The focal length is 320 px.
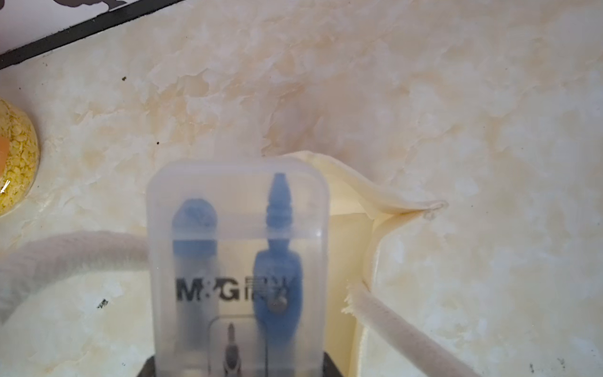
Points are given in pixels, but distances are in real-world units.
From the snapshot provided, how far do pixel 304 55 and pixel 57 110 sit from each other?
11.75 inches

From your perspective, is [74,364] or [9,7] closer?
[74,364]

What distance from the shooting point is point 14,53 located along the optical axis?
358 mm

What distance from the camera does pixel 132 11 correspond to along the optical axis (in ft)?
1.209

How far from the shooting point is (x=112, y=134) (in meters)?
0.334

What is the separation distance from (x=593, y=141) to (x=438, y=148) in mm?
126

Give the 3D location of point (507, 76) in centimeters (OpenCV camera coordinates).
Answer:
(18.8, -9.7, 34.5)

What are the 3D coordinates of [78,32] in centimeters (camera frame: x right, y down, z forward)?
(-28.5, -18.6, 36.4)

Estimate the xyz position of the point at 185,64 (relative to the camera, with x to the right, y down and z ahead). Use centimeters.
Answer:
(-13.5, -13.3, 35.0)

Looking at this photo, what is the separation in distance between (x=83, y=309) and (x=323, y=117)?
0.314 metres

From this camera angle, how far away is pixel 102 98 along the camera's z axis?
1.122 feet

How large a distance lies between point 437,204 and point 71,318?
1.250 feet

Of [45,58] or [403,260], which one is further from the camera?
[45,58]

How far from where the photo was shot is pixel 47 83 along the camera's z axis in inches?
13.58

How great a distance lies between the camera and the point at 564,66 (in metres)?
0.348

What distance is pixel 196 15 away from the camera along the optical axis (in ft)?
1.188

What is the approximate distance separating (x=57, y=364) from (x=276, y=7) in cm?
43.2

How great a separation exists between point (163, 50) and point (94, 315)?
28.7 cm

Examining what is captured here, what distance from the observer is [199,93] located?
0.343 metres

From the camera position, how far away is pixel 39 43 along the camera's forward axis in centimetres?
36.0
